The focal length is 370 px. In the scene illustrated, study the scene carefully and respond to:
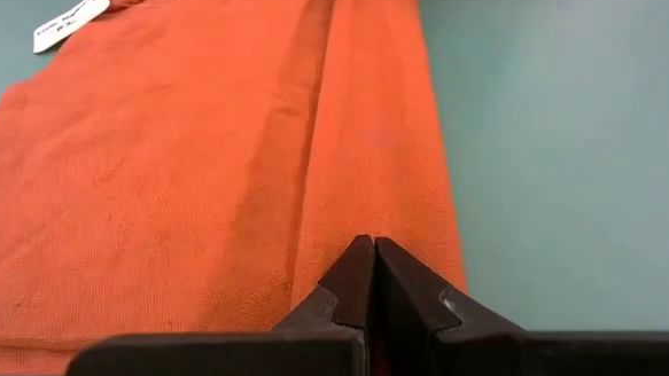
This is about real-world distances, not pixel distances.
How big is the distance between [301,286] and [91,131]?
11.4cm

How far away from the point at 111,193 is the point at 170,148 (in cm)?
2.7

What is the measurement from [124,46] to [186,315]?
0.146m

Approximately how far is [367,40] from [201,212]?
104 millimetres

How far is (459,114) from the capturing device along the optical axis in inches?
5.96

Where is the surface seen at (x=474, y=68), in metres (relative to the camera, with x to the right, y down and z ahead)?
(0.063, -0.054, 0.166)

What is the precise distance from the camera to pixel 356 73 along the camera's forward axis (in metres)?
0.158

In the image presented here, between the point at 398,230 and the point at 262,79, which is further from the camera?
the point at 262,79

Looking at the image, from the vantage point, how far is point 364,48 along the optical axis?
0.166 metres

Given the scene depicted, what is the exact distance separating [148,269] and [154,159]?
0.148 feet

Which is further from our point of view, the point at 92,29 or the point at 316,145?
the point at 92,29

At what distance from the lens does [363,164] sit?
133 mm

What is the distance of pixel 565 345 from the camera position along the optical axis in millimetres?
35

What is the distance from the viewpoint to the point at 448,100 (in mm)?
156

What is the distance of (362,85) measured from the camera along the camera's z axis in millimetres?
154

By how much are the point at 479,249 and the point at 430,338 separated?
0.215 feet

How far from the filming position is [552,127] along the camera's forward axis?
144mm

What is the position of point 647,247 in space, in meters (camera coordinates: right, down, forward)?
(0.099, 0.019, 0.115)

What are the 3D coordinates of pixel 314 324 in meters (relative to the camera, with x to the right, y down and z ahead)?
(-0.003, 0.022, 0.060)

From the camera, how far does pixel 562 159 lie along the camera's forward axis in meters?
0.135

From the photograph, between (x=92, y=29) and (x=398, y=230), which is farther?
(x=92, y=29)
